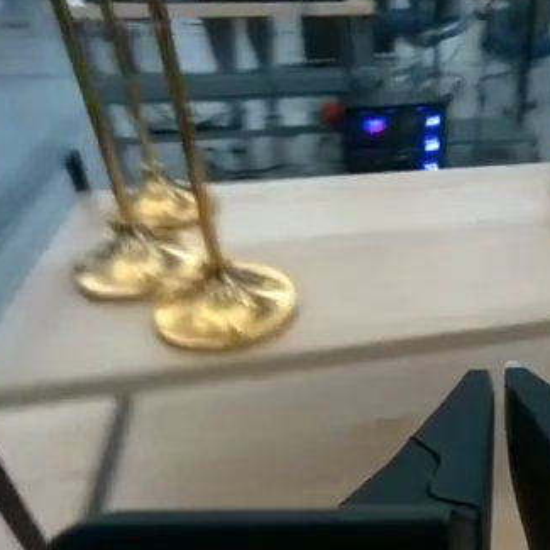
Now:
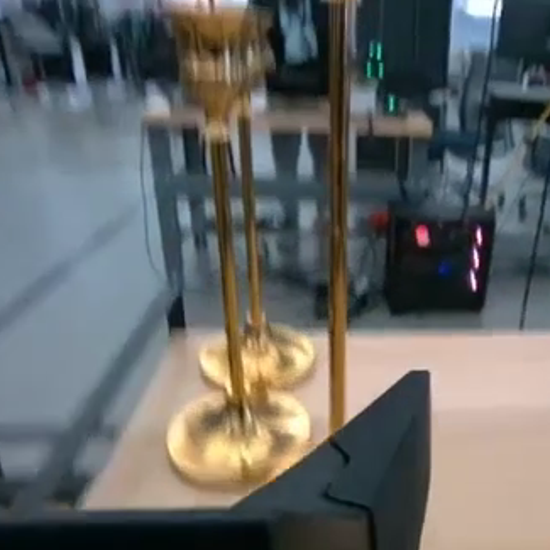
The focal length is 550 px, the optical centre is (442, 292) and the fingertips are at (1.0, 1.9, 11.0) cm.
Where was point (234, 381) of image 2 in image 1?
[122, 210]
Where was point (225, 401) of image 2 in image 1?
[118, 229]
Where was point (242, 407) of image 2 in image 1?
[133, 231]
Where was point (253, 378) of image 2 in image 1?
[156, 215]
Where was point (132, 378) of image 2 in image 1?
[31, 218]
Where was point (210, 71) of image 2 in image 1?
out of view
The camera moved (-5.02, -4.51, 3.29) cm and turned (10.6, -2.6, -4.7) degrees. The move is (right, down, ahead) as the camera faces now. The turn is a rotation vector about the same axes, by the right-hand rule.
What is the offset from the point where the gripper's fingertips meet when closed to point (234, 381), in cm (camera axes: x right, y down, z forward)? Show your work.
In image 1: (122, 210)
Lens distortion: small
With the camera's turn undone = (122, 210) rotated by (-10.6, 2.6, 4.7) degrees = (162, 289)
Parallax in y = 289 − 381 = -92 px
Pixels from centre = 289 − 292 = -3 px
Depth = (focal length × move down − pixels from centre × move ahead) ÷ parallax = (550 × (-4.51) − (-3) × 3.29) ÷ (-92) = (-2480.5 − (-9.87)) ÷ (-92) = -2470.63 ÷ (-92) = 26.9 cm
Right of the camera = (x − centre x) × depth ÷ focal length = (234 − 442) × 26.9 ÷ 550 = -10.2 cm
Down from the camera = (y − centre y) × depth ÷ focal length = (381 − 292) × 26.9 ÷ 550 = 4.4 cm
Offset = (right, down, depth) − fingertips = (-10.2, 4.4, 26.9) − (1.0, 1.9, 11.0) = (-11.2, 2.5, 15.9) cm
Between the fingers? no
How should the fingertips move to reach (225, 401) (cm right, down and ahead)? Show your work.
In image 1: (118, 229)
Lens distortion: small
With the camera's turn undone = (118, 229) rotated by (-10.6, 2.6, 4.7) degrees = (155, 307)
Parallax in y = 307 − 401 = -94 px
Pixels from centre = 307 − 292 = 15 px
Depth = (focal length × move down − pixels from centre × move ahead) ÷ parallax = (550 × (-4.51) − 15 × 3.29) ÷ (-94) = (-2480.5 − 49.35) ÷ (-94) = -2529.85 ÷ (-94) = 26.9 cm
Right of the camera = (x − centre x) × depth ÷ focal length = (225 − 442) × 26.9 ÷ 550 = -10.6 cm
Down from the camera = (y − centre y) × depth ÷ focal length = (401 − 292) × 26.9 ÷ 550 = 5.3 cm
Offset = (right, down, depth) − fingertips = (-10.6, 5.3, 26.9) − (1.0, 1.9, 11.0) = (-11.6, 3.4, 15.9) cm
Between the fingers? no
